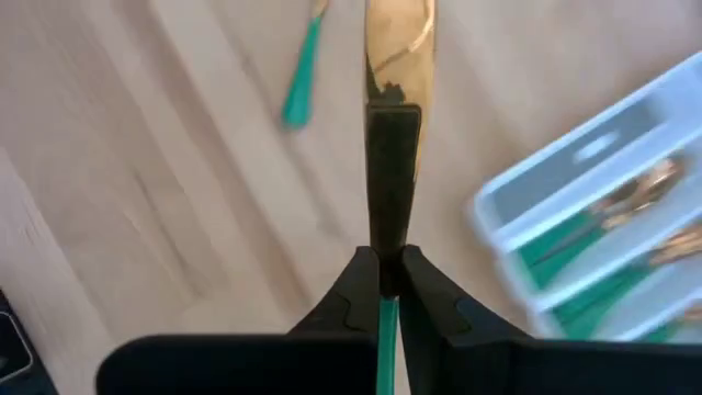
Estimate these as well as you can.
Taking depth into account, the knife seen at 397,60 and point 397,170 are 2.4 centimeters apart.
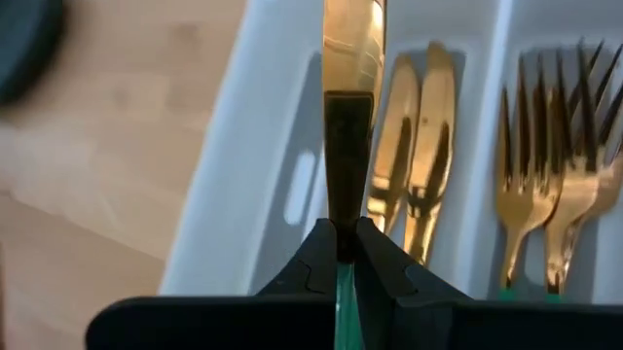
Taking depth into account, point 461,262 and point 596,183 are 5.9 centimeters apart.
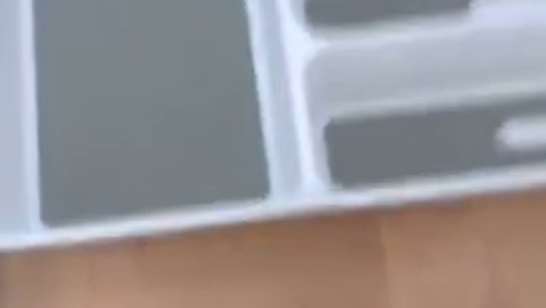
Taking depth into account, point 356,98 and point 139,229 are 10.5 centimeters apart.
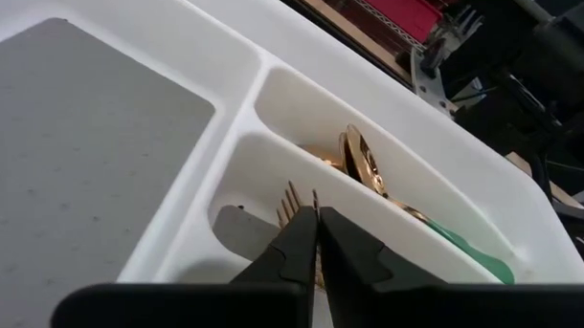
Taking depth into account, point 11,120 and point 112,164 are 3.6 centimeters apart.
